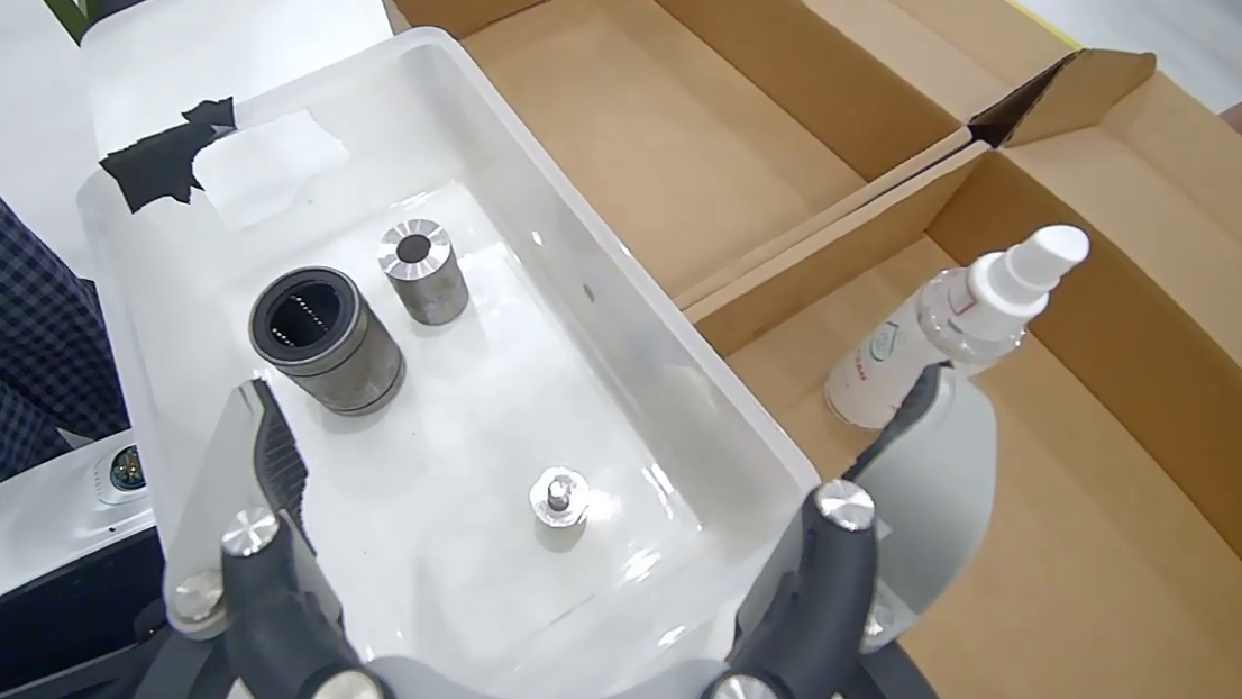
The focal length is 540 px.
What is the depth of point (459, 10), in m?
0.397
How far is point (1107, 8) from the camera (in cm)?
132.4
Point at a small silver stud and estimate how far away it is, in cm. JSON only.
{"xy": [560, 498], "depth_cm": 21.9}
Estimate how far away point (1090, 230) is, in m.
0.239
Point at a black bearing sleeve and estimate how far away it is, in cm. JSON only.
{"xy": [328, 342], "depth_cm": 23.2}
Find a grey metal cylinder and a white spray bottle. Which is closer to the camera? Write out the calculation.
Grey metal cylinder: pixel (421, 271), depth ≈ 26.9 cm
White spray bottle: pixel (927, 328), depth ≈ 19.5 cm
Comparison: 19.5 < 26.9
Closer to the camera: white spray bottle
